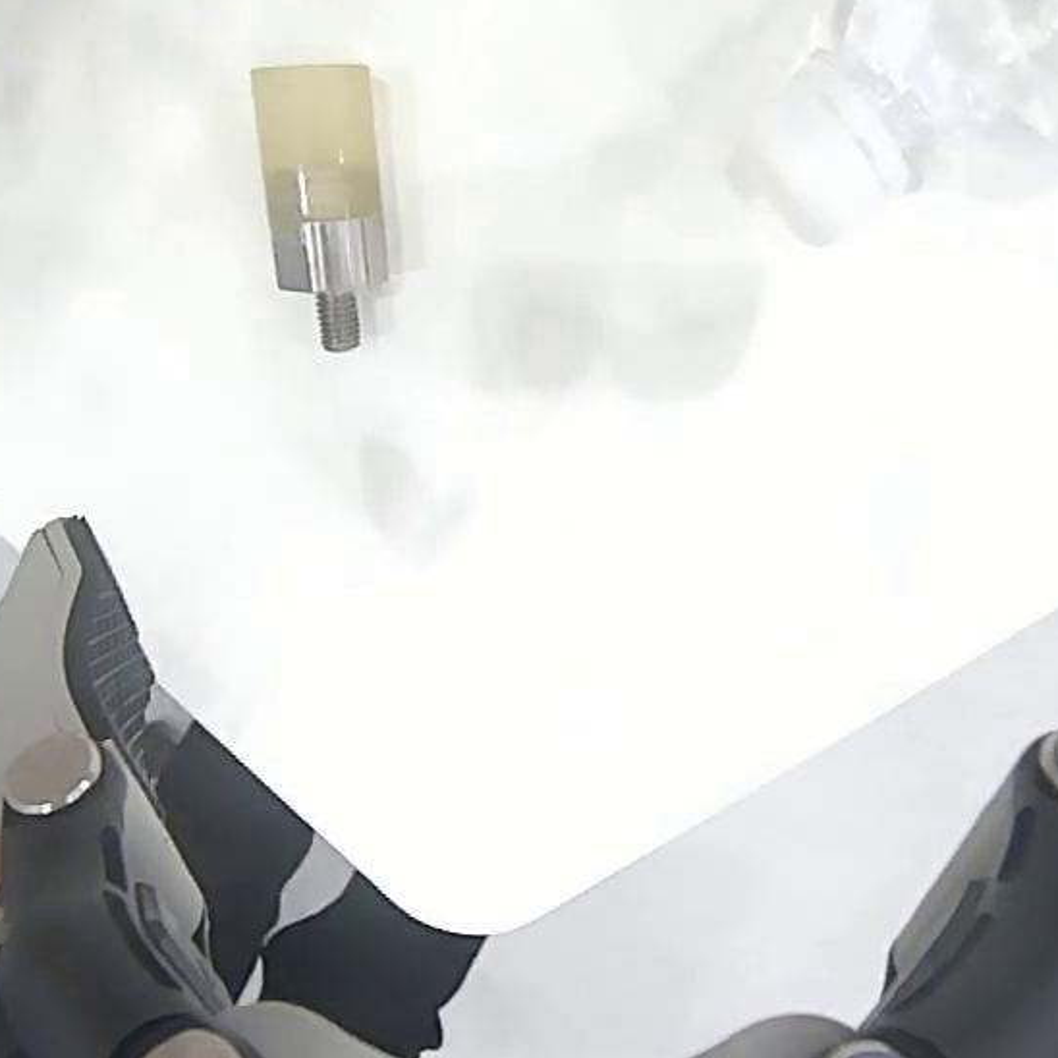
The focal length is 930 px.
Give me the width of the white cap at (821,159), please. I need it in cm.
=> 3 centimetres
Depth estimate for the white cap at (821,159), please. I need it in cm.
=> 17 centimetres
